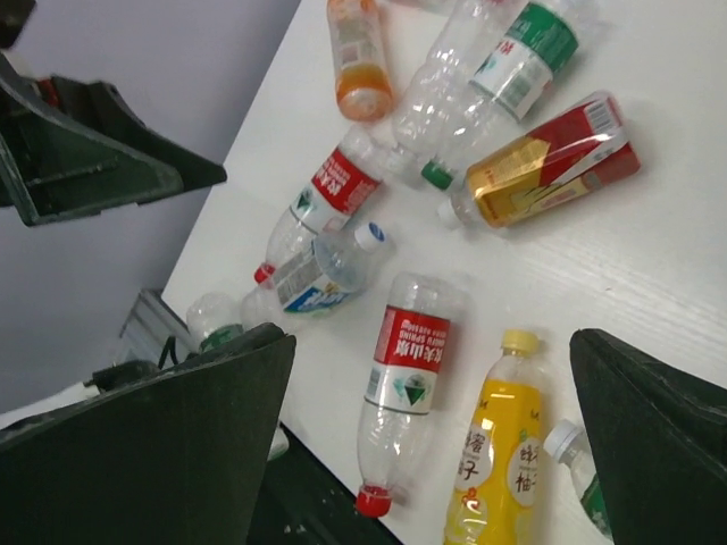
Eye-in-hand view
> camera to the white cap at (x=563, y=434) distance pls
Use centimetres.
Around 37.1 centimeters.
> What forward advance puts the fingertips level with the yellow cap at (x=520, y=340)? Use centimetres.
Something like 14.2 centimeters.
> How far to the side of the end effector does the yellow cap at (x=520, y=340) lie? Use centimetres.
Probably 7.3 centimeters to the right.
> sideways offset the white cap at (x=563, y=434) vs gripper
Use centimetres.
It's 9.8 centimeters to the right.
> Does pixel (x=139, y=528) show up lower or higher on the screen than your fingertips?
Pixel (x=139, y=528) is lower in the picture.
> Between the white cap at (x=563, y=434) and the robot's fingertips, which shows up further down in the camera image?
The white cap at (x=563, y=434) is further down in the camera image.
